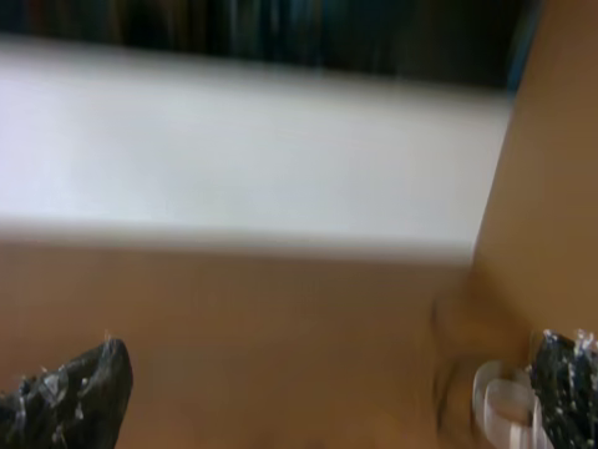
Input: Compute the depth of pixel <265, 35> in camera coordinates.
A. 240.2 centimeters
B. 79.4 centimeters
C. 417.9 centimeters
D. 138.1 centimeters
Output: B
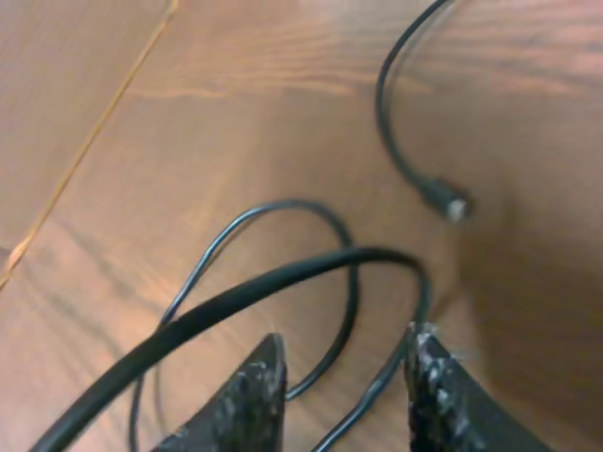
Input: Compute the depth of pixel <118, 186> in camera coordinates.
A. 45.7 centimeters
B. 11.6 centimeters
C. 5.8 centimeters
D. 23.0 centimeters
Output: A
